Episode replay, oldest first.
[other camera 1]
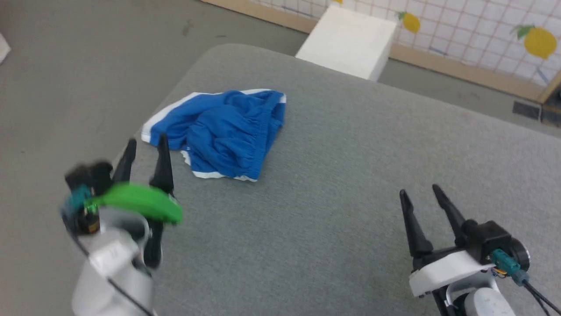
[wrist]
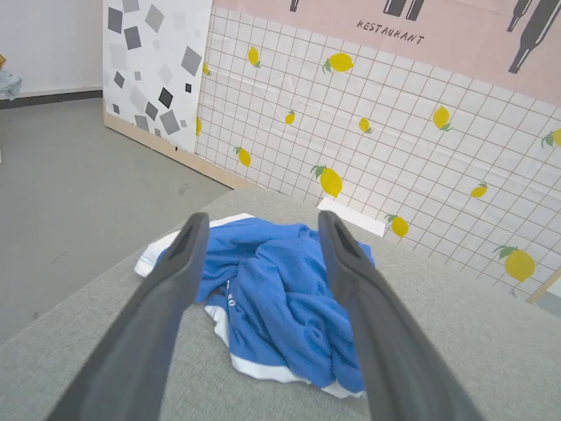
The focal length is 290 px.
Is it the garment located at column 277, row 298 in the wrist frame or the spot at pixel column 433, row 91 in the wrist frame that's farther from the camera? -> The spot at pixel column 433, row 91 in the wrist frame, I'd say.
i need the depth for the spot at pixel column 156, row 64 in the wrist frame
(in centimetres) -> It's about 103.6 cm away.
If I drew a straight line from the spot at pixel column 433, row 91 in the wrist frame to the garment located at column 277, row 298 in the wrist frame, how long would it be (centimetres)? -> Roughly 77.6 cm.
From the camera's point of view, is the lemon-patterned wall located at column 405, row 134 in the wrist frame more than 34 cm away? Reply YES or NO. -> YES
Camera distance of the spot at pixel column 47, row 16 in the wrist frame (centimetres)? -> Roughly 117.6 cm.
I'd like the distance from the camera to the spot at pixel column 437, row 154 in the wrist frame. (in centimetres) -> 83.0 cm or so.
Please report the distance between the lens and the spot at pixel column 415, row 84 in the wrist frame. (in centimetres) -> The spot at pixel column 415, row 84 in the wrist frame sits about 77.9 cm away.
